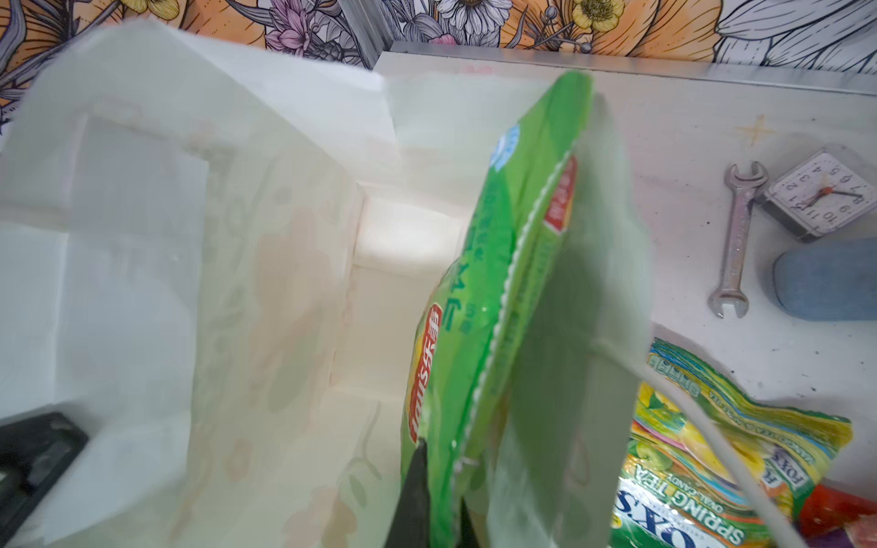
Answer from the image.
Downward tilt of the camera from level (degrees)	63
